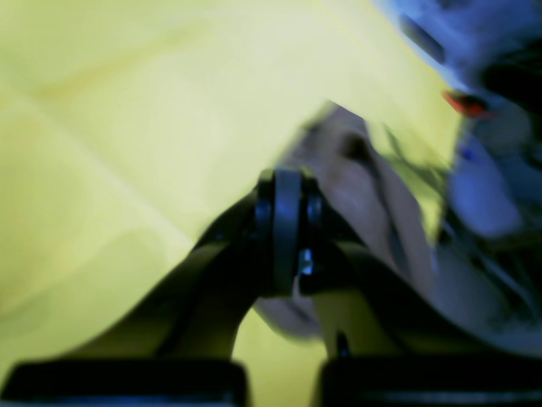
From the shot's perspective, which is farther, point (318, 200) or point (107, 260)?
point (107, 260)

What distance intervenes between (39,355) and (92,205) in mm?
87

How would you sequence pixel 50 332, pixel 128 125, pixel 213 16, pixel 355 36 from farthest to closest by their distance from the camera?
pixel 355 36, pixel 213 16, pixel 128 125, pixel 50 332

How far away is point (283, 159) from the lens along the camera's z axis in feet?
0.987

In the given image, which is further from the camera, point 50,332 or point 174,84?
point 174,84

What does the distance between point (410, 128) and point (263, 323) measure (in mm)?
386

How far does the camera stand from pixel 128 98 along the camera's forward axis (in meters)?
0.244

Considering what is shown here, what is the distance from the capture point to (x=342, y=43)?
1.532 feet

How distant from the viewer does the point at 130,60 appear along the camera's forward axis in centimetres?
26.0

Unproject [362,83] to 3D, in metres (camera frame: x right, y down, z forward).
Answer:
(0.133, -0.174, 0.444)

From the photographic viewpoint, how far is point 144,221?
0.695ft

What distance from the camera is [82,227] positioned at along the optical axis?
0.634ft

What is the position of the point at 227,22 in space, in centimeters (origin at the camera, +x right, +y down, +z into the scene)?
(-4.8, -20.1, 34.5)

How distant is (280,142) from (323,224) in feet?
0.759

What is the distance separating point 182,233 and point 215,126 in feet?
0.353

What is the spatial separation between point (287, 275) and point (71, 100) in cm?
21.1

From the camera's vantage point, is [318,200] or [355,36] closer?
[318,200]

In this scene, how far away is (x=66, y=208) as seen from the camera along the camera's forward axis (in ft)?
0.632

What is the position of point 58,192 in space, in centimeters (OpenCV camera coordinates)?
(-13.1, -0.7, 19.4)

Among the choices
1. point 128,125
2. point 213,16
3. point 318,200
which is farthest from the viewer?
point 213,16

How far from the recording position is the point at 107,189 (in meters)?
0.208

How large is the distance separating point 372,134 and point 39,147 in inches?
13.65

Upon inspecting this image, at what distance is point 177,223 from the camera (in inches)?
8.78
